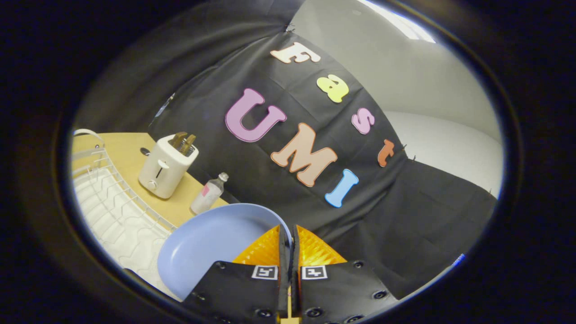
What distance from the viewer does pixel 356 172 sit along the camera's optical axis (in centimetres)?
98.6

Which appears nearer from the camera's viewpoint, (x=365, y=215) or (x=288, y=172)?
(x=288, y=172)

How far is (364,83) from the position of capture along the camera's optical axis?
168.4 cm

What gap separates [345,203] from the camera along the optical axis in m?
0.965

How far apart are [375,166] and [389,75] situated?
61.39 inches

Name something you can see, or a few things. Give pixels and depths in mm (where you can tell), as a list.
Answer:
- wooden table (125, 152)
- white wire dish rack (113, 207)
- small clear bottle (208, 193)
- white toaster (165, 168): 286 mm
- light blue plate (207, 247)

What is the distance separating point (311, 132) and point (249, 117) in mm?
380

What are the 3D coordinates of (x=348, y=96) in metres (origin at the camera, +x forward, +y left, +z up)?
(0.939, -0.443, 0.620)

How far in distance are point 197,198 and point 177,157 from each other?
6.18 inches

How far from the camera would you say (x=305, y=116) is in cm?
84.8

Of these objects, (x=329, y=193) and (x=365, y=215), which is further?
(x=365, y=215)

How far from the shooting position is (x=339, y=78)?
35.61 inches

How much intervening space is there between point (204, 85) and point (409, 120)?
7.733 feet

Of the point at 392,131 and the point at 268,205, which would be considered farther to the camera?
the point at 392,131

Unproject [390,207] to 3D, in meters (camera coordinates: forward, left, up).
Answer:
(0.947, -0.804, -0.367)

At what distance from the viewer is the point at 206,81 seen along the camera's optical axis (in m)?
0.641

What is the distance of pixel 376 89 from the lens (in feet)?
5.432

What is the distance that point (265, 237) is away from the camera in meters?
0.111
